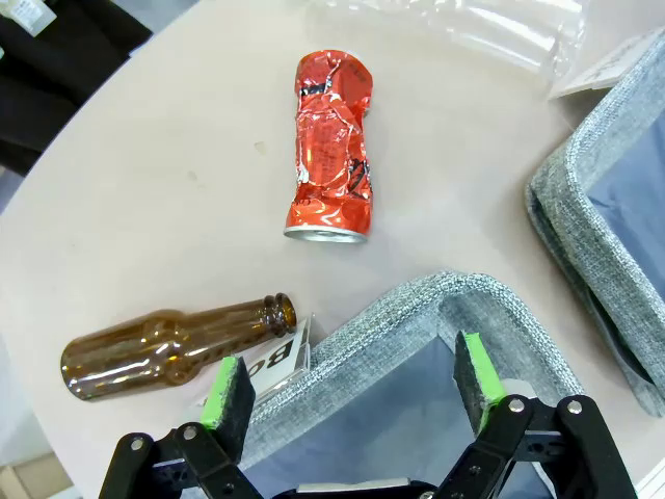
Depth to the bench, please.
Bench not visible
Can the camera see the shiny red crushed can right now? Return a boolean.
True
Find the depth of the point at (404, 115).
25.5 cm
